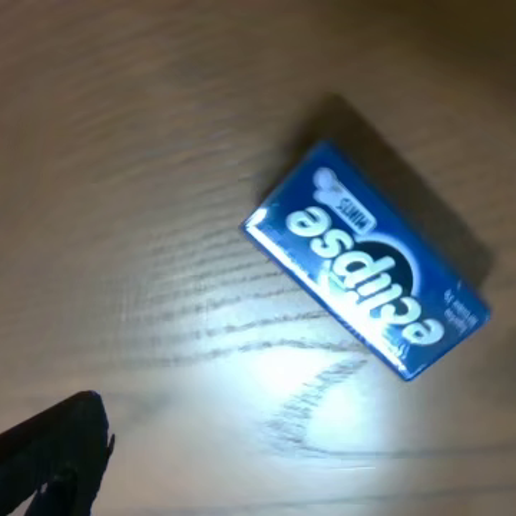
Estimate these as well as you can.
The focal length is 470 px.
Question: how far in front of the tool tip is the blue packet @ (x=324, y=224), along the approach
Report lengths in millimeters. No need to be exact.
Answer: 58

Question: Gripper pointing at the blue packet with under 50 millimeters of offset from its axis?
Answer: Yes

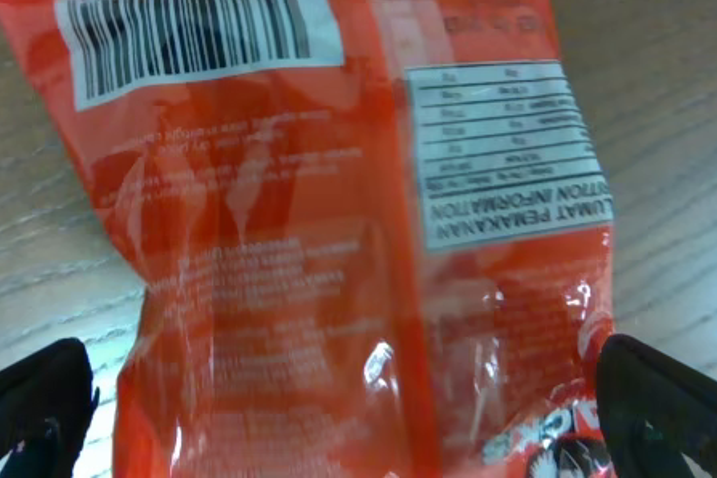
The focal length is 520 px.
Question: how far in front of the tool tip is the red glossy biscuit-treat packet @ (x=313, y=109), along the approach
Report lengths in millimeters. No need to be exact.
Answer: 10

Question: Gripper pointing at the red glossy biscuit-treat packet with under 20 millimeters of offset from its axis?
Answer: No

